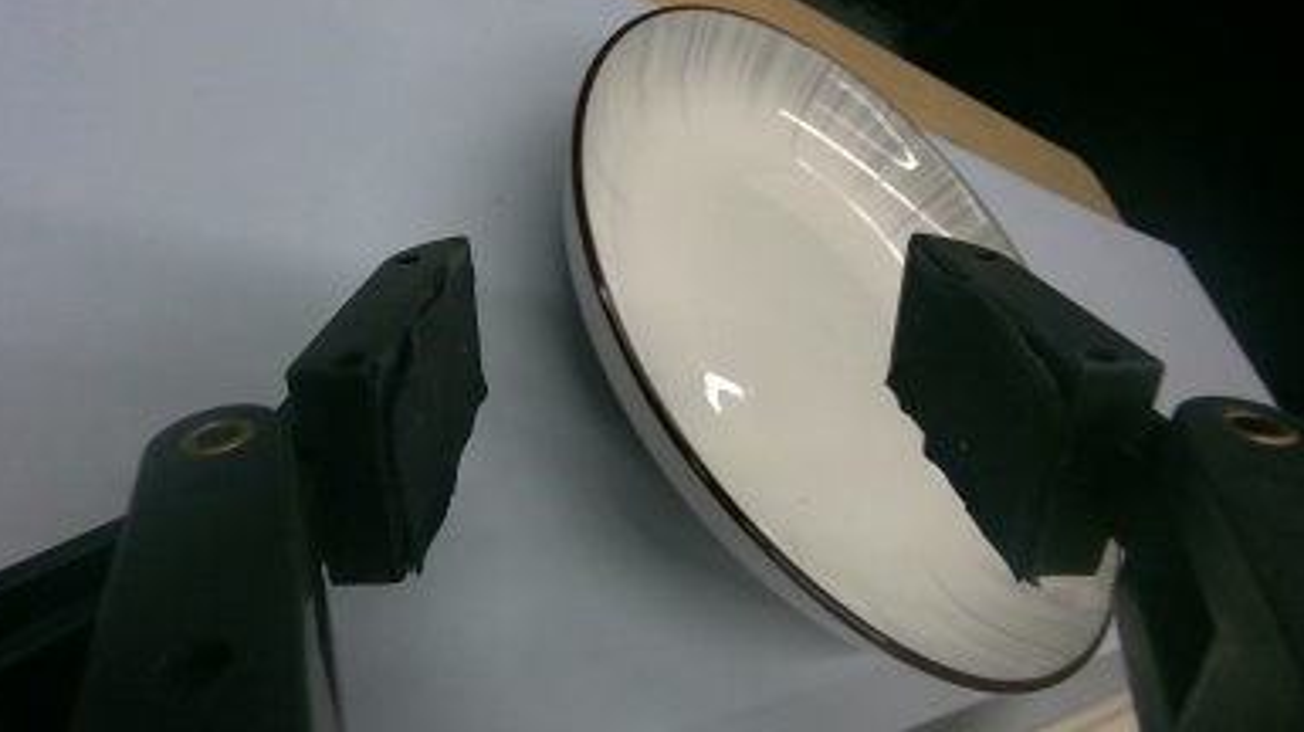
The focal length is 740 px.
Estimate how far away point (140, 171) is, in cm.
12.2
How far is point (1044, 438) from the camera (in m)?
0.079
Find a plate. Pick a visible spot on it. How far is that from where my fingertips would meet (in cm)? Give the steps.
Where the fingertips would meet: at (672, 293), depth ≈ 10.8 cm
Plate: at (756, 188), depth ≈ 23.7 cm
Ahead = object depth − fingertip depth = 23.7 − 10.8 = 12.9 cm
Right of the fingertips ≈ 3.3 cm
Down from the fingertips ≈ -4.0 cm
Distance = √(ahead² + right² + down²) = √(12.9² + 3.3² + (-4.0)²) = 13.9 cm
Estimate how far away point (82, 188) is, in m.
0.115
